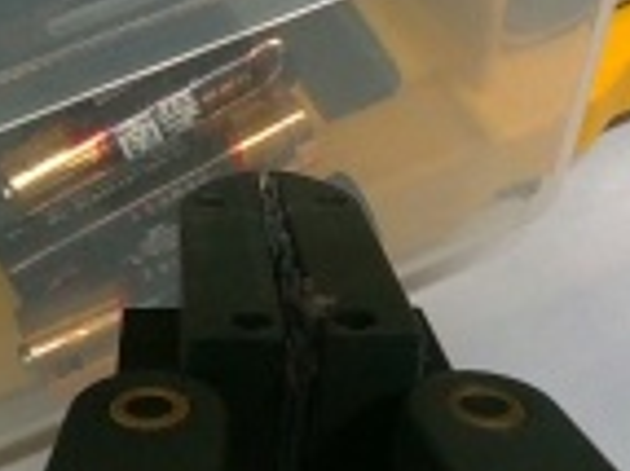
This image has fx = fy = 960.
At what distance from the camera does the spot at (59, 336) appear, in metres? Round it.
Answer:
0.12
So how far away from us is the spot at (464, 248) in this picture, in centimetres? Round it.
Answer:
17
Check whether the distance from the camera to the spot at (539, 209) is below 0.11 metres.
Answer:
No.
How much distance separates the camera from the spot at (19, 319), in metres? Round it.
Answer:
0.12
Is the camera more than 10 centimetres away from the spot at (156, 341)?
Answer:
No.
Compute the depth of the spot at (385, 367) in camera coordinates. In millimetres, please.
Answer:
77
